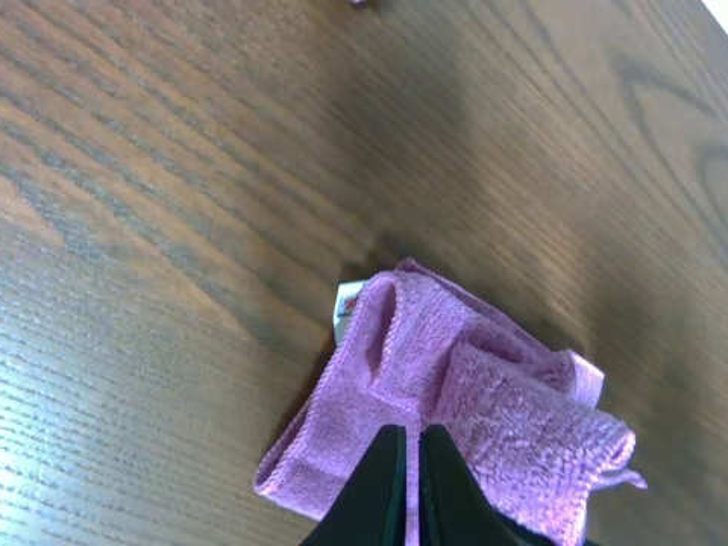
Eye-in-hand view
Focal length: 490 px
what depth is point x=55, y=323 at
about 7.3 in
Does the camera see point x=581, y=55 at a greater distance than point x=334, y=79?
yes
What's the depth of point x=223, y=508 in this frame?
about 8.1 in
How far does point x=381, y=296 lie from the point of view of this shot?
about 8.1 in
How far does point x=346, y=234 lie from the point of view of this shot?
about 9.0 in
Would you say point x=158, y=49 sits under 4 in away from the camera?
no
